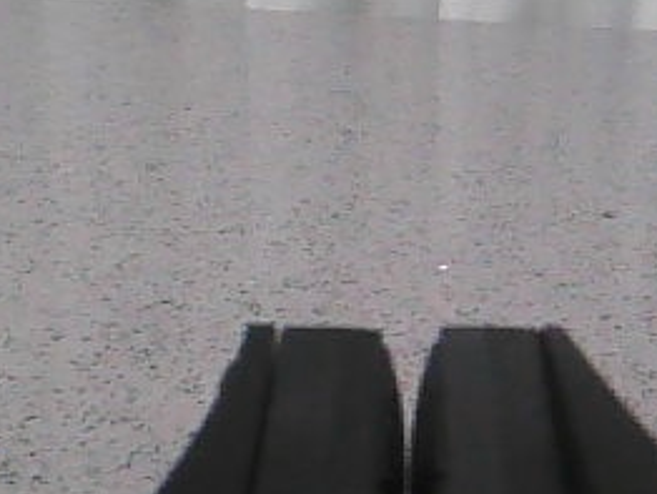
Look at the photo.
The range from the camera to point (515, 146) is 549 mm.
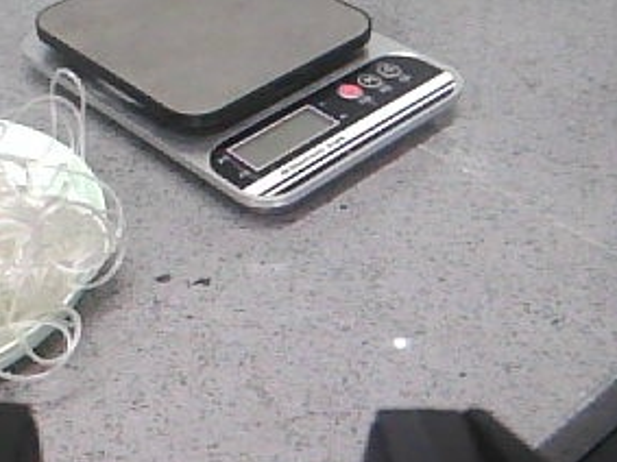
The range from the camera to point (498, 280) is 462 mm.
